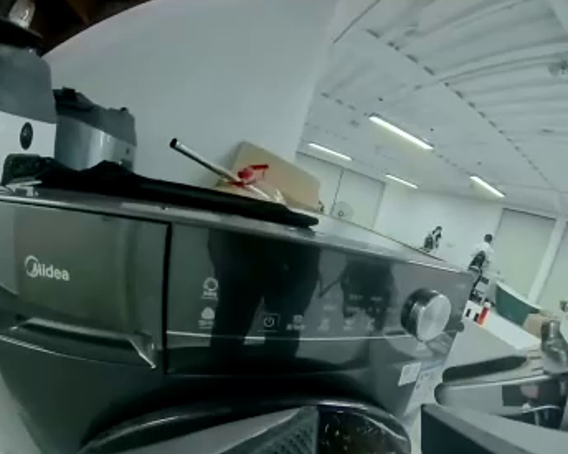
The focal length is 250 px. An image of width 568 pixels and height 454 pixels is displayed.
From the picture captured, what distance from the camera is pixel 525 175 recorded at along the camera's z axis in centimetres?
305.7

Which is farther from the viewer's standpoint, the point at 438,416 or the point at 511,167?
the point at 511,167

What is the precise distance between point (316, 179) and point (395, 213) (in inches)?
200.11

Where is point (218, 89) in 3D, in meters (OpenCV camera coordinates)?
(-0.411, -0.803, 1.500)

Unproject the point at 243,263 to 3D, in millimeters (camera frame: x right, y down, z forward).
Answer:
(-33, 29, 208)

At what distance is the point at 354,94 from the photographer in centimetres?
354.5

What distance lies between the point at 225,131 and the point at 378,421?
5.342ft

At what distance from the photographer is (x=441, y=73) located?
221.6 centimetres

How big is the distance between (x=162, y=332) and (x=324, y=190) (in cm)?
650.7

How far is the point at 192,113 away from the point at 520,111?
3.178 meters

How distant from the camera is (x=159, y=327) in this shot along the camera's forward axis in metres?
0.199

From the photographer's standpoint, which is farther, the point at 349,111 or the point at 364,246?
the point at 349,111

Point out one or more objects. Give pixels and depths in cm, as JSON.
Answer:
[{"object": "control panel", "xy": [256, 296], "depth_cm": 21.2}]

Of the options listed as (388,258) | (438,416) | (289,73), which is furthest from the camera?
(289,73)

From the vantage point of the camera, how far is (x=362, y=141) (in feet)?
16.750

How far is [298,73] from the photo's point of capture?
1642 millimetres

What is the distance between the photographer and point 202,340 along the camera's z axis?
0.207 meters

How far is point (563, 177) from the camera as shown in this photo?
239.4cm
